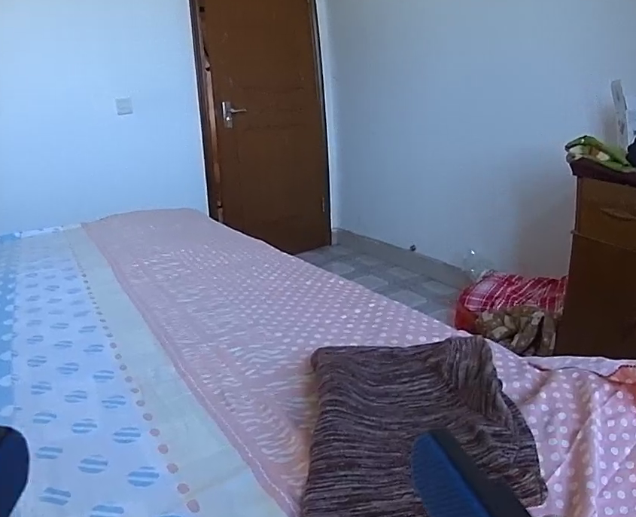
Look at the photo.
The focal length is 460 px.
### Which is the closer of the two, the surface at (x=573, y=319) or the bed at (x=95, y=389)?
The bed at (x=95, y=389)

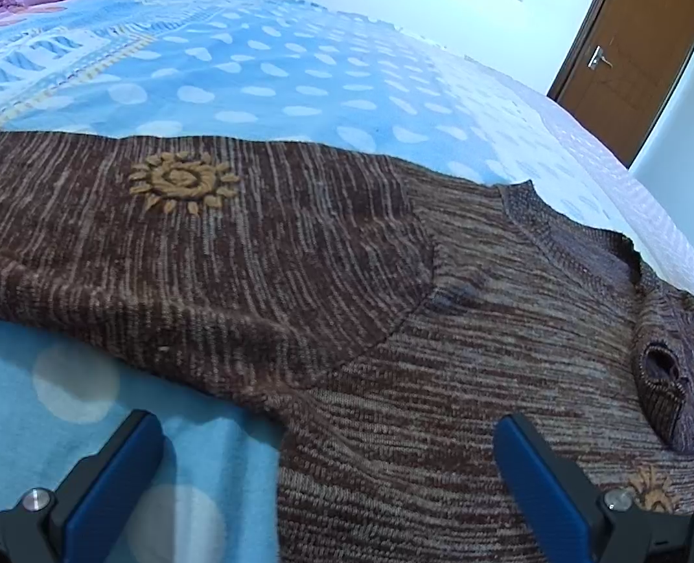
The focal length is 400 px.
### Which is the closer of the two, the tan sun motif at (x=183, y=182) or the collar at (x=565, y=231)?
The tan sun motif

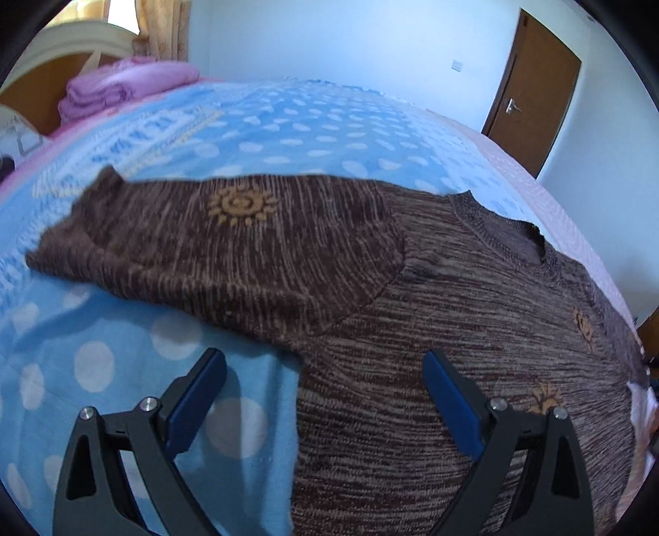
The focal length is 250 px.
### Which is the closer of the two, the surface at (x=422, y=152) or the brown knitted sweater at (x=433, y=322)?
The brown knitted sweater at (x=433, y=322)

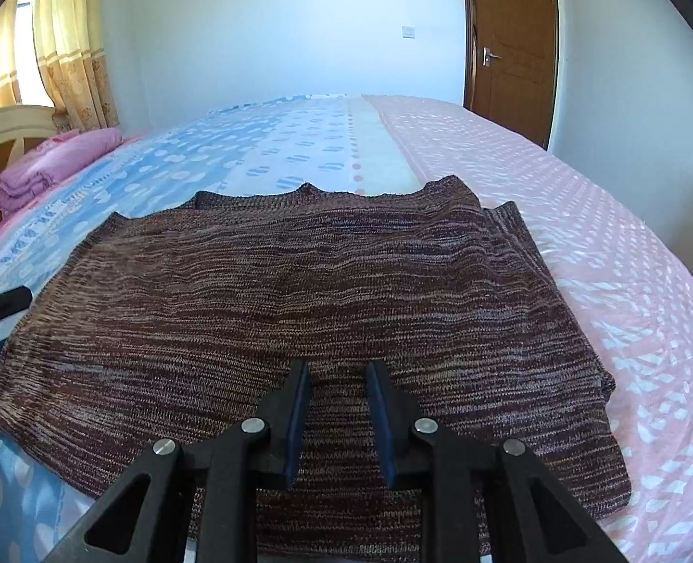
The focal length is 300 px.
### Which is the closer of the two, the brown marled knit sweater at (x=295, y=299) or the surface at (x=407, y=104)?
The brown marled knit sweater at (x=295, y=299)

